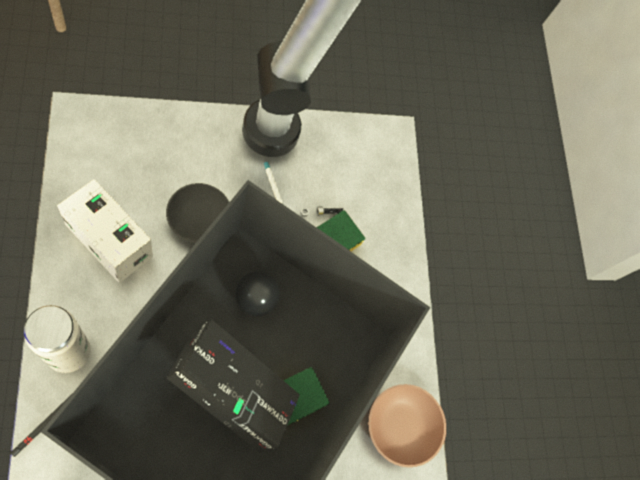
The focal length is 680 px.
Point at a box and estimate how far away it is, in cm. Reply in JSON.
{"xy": [106, 230], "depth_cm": 95.1}
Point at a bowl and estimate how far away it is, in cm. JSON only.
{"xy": [194, 210], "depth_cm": 106.4}
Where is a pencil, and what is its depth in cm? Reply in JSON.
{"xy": [35, 432], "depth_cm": 90.9}
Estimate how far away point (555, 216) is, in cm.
202.7
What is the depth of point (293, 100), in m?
0.976
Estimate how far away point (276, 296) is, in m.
0.988
